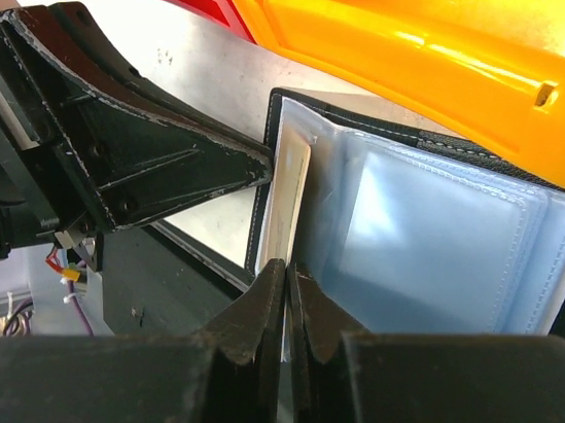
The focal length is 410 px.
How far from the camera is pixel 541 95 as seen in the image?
78 millimetres

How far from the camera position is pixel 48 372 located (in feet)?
0.10

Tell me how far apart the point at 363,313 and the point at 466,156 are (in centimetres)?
7.7

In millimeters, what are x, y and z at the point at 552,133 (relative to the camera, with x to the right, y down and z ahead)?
(54, -16, 79)

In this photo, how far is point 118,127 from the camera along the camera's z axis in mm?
185

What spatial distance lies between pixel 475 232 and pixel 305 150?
0.08 meters

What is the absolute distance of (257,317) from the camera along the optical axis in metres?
0.09

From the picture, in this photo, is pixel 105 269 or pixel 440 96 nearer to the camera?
pixel 440 96

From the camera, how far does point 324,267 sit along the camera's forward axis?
184mm

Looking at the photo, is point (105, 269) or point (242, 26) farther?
point (105, 269)

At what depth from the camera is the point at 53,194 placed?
7.21 inches

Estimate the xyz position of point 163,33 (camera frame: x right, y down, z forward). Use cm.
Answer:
(-8.2, -12.2, 28.0)

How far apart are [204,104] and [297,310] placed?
18.9 centimetres

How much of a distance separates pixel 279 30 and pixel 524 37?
75mm

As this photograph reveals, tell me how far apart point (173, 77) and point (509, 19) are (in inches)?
8.48

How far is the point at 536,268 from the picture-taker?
4.75 inches

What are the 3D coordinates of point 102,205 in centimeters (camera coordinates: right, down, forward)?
(-8.5, -0.3, 19.2)

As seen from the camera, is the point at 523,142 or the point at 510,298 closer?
the point at 523,142

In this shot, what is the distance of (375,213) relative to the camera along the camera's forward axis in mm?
162

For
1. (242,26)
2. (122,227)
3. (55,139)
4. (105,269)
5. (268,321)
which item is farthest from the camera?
(105,269)

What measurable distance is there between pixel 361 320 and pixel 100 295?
360mm

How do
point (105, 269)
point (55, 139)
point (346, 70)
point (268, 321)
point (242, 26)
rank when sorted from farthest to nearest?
point (105, 269)
point (55, 139)
point (242, 26)
point (346, 70)
point (268, 321)

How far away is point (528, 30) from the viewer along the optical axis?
0.11m
